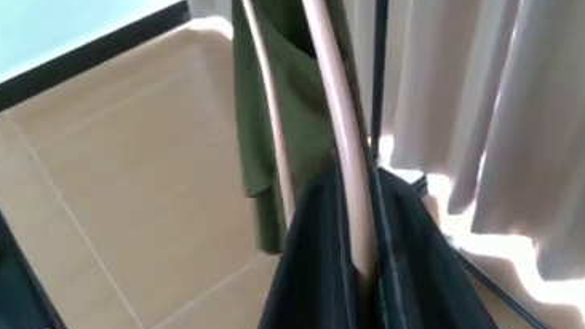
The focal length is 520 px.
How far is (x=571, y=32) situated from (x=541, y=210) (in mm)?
442

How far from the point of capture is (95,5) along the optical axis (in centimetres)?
185.5

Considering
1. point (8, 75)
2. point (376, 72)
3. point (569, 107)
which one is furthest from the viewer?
point (8, 75)

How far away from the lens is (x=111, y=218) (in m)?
1.439

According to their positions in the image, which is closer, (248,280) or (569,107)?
(569,107)

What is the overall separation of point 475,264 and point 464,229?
97mm

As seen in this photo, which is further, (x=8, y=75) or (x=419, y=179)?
(x=8, y=75)

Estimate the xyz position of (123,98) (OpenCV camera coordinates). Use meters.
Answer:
(-0.554, -0.216, 1.767)

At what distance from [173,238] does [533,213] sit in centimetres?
87.6

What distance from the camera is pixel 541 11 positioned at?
2.614 feet

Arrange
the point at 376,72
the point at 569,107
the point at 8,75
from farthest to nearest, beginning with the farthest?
the point at 8,75 > the point at 376,72 > the point at 569,107

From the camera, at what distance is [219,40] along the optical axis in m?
1.872

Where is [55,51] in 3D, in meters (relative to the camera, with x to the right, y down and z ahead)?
(-0.819, -0.387, 1.869)

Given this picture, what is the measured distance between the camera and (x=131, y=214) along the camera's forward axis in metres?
1.434

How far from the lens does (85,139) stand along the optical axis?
166.9 centimetres

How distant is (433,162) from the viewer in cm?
123.6

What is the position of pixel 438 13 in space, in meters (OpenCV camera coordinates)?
(0.265, -0.271, 0.943)

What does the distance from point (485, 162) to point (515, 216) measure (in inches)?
5.86

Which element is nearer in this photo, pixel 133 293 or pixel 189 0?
pixel 133 293

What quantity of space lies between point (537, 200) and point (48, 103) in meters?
1.569

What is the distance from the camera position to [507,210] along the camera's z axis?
113.3cm

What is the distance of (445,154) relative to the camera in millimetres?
1197

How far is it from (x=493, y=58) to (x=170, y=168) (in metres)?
0.947
